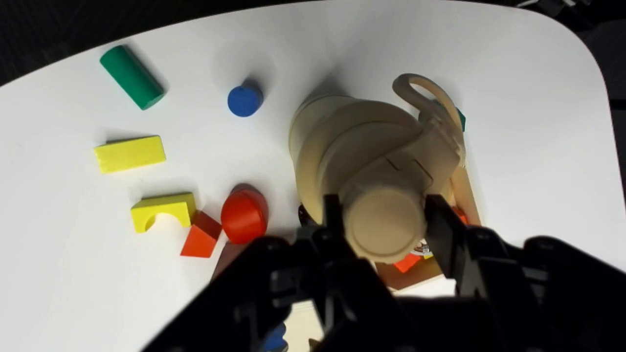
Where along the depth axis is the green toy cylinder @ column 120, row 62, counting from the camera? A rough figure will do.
0.36 meters.
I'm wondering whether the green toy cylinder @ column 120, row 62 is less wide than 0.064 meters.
Yes.
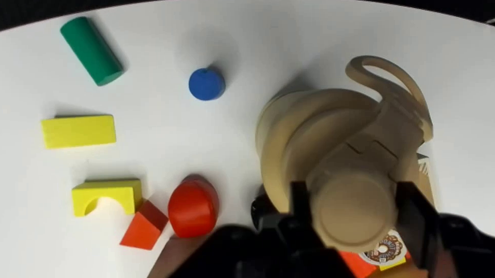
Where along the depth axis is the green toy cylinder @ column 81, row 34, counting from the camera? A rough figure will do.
0.36 meters.
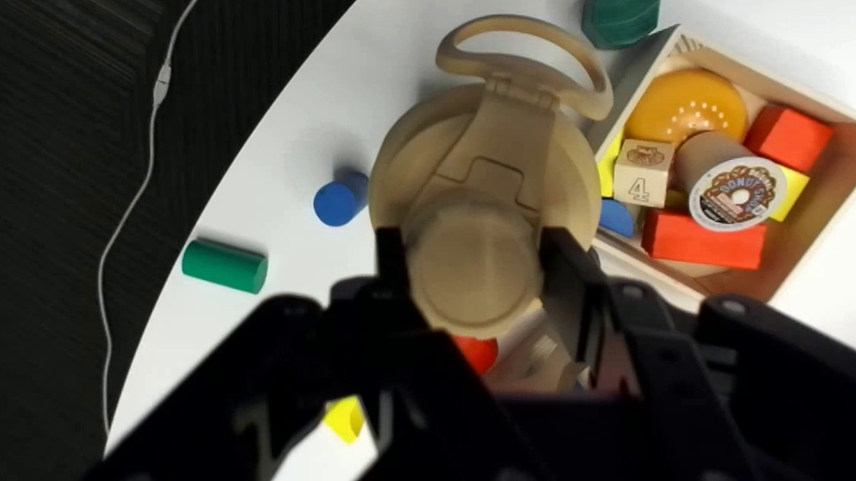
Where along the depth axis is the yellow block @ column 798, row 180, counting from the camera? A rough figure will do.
0.35 meters.
